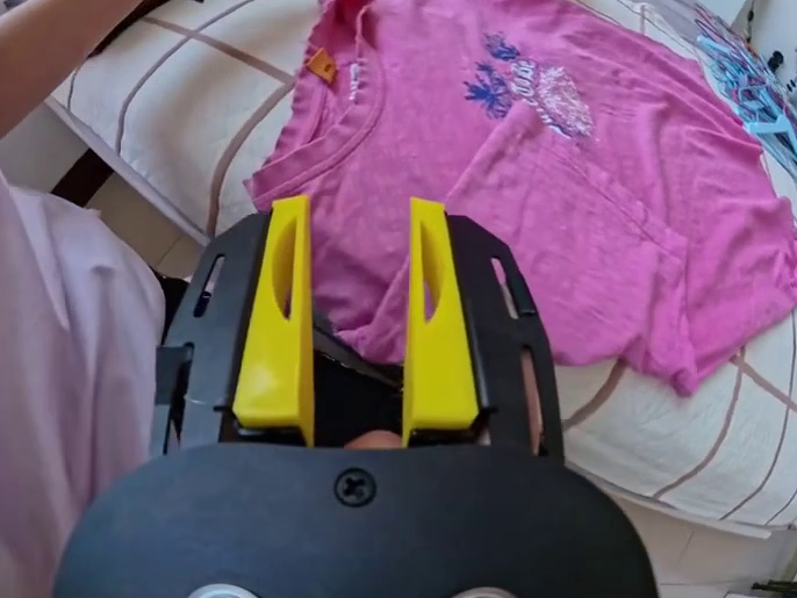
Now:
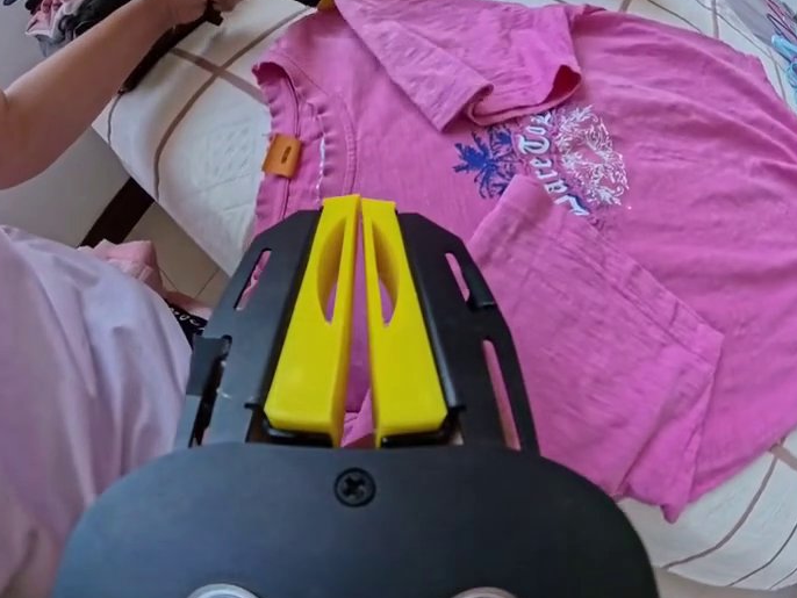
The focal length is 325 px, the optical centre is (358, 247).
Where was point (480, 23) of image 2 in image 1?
[472, 0]
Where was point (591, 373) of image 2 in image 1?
[595, 248]
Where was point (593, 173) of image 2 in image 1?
[569, 111]
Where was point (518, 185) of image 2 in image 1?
[519, 107]
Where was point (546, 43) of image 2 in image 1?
[525, 21]
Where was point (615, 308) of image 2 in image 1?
[601, 203]
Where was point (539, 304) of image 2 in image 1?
[547, 194]
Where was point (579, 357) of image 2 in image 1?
[583, 235]
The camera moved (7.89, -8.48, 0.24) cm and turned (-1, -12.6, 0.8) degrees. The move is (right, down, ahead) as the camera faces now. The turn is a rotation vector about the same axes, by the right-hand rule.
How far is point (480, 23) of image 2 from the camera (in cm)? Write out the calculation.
Same point in image 1: (472, 0)
Lens distortion: too large to triangulate
Estimated depth ≈ 28.1 cm
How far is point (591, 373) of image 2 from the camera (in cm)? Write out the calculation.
Same point in image 1: (595, 248)
Lens distortion: too large to triangulate
Estimated depth ≈ 16.7 cm
